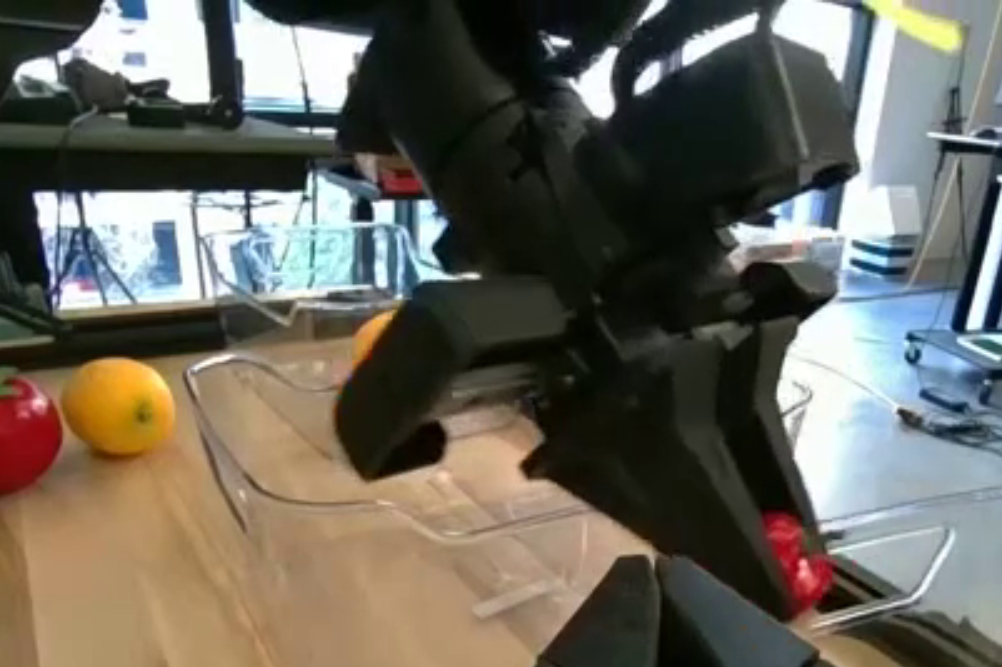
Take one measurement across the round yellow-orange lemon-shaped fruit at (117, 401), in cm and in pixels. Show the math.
Physical size ~ 6.0 cm
Edges: (117, 358), (117, 455)
Size in pixels = 455 - 358 = 97 px
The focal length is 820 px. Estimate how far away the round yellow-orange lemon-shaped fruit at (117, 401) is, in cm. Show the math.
Depth = focal length * physical size / size in pixels = 820 * 6.0 / 97 = 50.7 cm
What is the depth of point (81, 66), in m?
1.120
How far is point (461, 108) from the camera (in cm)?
22.8
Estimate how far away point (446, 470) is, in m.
0.515
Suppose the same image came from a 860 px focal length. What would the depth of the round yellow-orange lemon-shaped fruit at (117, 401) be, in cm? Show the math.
Depth = focal length * physical size / size in pixels = 860 * 6.0 / 97 = 53.2 cm
